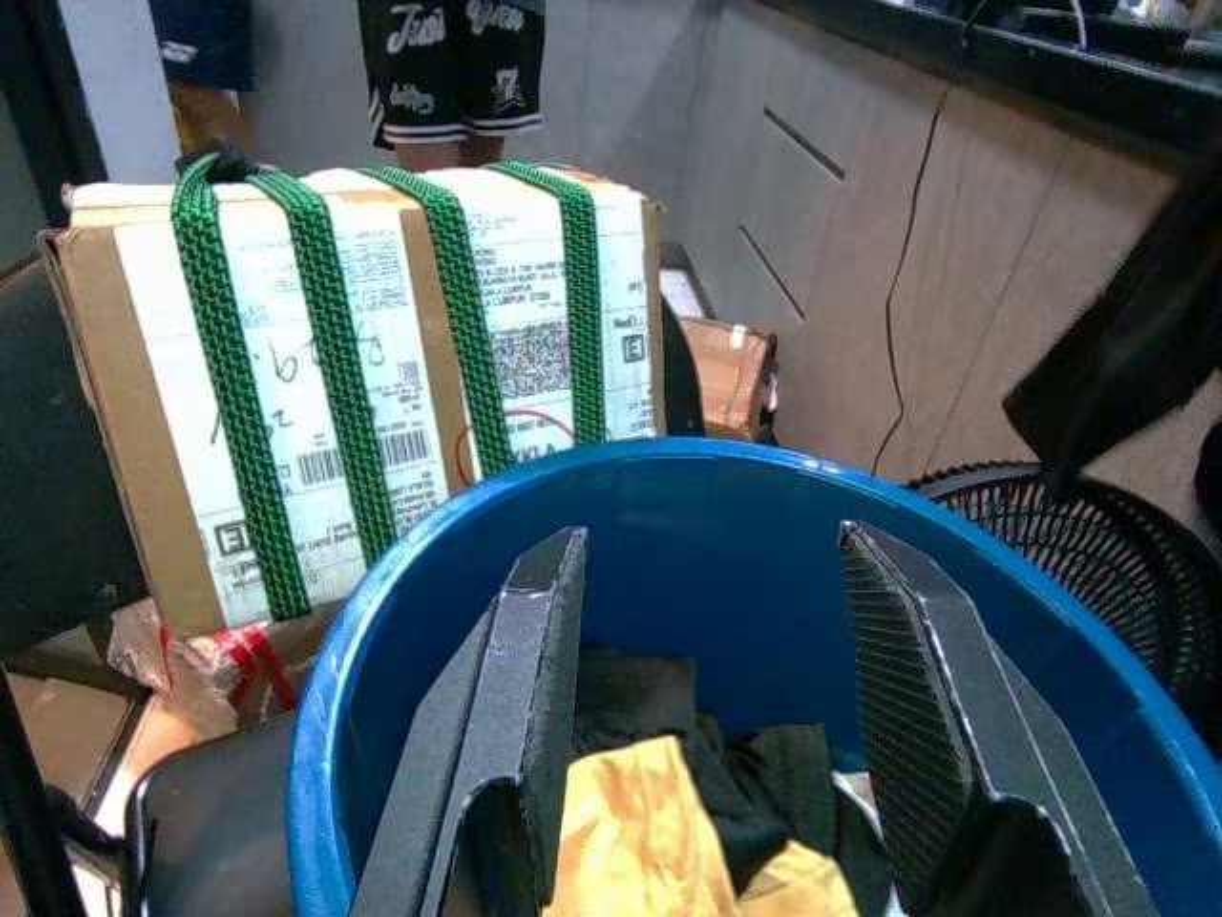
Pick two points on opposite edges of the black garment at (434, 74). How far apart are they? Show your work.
Actual size ≈ 24.4 cm
Edge pixels: (367, 74), (539, 74)
Size in the image = 539 - 367 = 172 px
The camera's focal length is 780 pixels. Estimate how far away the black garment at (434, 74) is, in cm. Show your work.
Distance = focal length × actual size / size in the image = 780 × 24.4 / 172 = 110.7 cm
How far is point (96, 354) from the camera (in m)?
0.270
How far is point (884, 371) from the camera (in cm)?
102.0
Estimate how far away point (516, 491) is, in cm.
33.7
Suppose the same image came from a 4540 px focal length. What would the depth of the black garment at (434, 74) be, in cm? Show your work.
Distance = focal length × actual size / size in the image = 4540 × 24.4 / 172 = 644.0 cm
